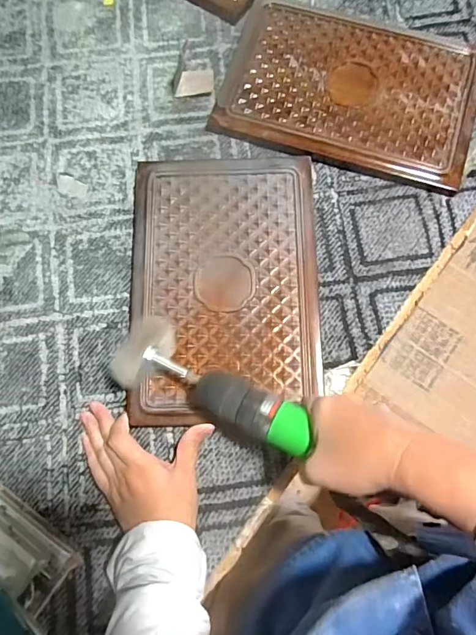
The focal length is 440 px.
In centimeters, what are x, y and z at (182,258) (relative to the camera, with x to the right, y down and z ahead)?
(-6.4, -6.8, 50.2)

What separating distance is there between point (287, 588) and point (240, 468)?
123 mm

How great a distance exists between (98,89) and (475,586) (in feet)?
2.10

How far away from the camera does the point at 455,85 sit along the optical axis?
549mm

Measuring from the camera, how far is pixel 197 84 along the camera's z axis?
569 mm

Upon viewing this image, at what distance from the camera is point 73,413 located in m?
0.48

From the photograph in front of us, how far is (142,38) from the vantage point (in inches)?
23.31

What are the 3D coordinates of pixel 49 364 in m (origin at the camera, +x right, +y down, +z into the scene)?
(-0.213, 0.053, 0.495)

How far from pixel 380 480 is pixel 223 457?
0.19 meters

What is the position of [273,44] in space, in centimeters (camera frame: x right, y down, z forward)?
(4.5, -35.1, 56.3)

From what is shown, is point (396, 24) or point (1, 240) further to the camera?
point (396, 24)

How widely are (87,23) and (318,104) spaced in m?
0.34

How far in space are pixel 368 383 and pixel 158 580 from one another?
100.6cm

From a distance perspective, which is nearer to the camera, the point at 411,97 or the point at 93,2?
the point at 411,97

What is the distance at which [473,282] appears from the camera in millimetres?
1352

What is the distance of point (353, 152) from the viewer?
53.4 centimetres

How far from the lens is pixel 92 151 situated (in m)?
0.56

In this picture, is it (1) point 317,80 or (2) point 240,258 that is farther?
(1) point 317,80

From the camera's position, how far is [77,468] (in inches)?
18.57

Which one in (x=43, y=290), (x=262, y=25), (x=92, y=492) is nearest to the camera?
(x=92, y=492)

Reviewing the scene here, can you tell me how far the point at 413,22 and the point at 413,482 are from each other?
0.61 metres

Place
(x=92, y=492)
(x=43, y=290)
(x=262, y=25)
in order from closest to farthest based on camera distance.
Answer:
1. (x=92, y=492)
2. (x=43, y=290)
3. (x=262, y=25)

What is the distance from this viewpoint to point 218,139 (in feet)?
1.82
